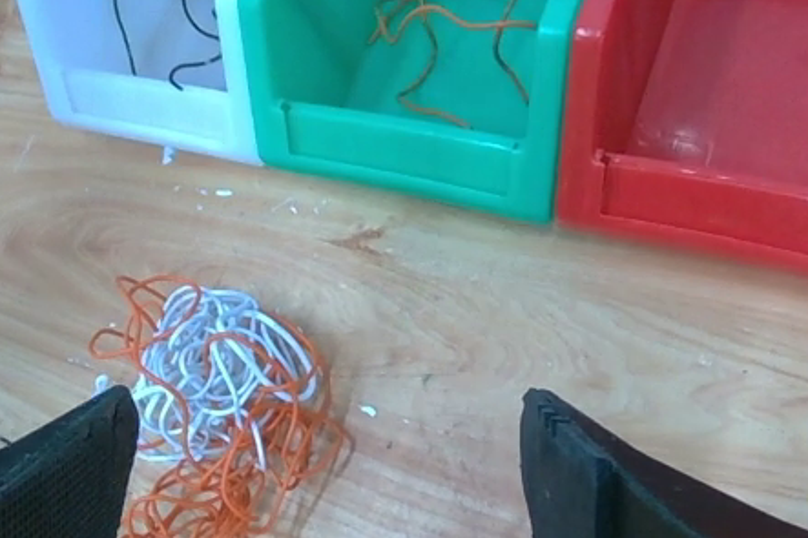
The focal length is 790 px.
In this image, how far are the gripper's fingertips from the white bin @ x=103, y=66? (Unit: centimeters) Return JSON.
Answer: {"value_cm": 28.3}
